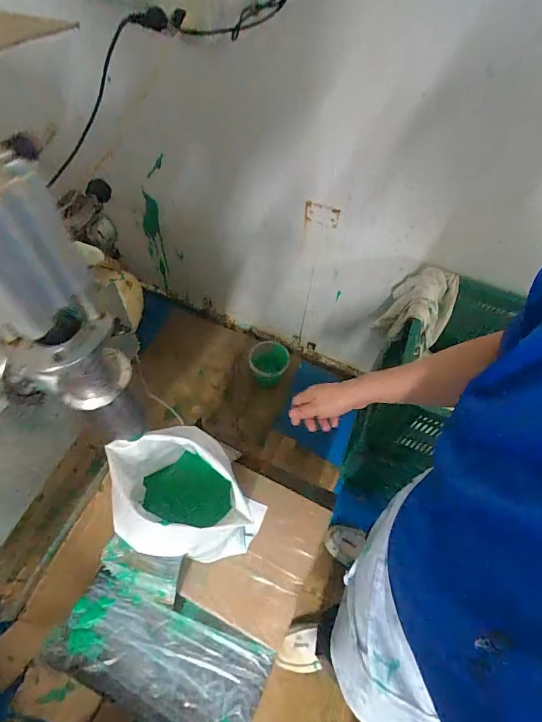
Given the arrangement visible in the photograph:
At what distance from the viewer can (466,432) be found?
32.2 centimetres

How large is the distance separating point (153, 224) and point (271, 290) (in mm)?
472

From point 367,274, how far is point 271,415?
0.632m

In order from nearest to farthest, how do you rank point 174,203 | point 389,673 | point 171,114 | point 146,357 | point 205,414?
point 389,673 → point 171,114 → point 174,203 → point 205,414 → point 146,357

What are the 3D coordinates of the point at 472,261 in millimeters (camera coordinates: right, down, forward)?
(535, -263, 1051)

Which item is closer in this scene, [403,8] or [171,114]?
[403,8]

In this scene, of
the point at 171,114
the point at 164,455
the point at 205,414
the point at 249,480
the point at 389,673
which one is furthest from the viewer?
the point at 205,414

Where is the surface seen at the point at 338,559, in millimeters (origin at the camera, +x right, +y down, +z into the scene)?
(193, 567, 1134)

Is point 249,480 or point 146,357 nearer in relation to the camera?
point 249,480

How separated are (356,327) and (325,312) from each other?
0.378ft

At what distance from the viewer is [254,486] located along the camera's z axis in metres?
0.722

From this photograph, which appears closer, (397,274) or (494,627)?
(494,627)

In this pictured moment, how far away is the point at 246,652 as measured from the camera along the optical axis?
0.592 meters

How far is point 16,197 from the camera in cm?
13.3

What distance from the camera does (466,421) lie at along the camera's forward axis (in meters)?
0.326

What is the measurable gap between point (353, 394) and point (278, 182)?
744 millimetres

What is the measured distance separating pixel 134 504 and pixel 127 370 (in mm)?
288

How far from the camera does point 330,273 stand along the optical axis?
121.8cm

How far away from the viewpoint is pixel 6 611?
0.798 meters

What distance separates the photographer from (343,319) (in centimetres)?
130.1

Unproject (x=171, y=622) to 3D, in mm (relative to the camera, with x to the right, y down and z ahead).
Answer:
(-153, 400, 607)

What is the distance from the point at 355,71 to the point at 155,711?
1070 millimetres

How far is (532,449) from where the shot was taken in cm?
22.8
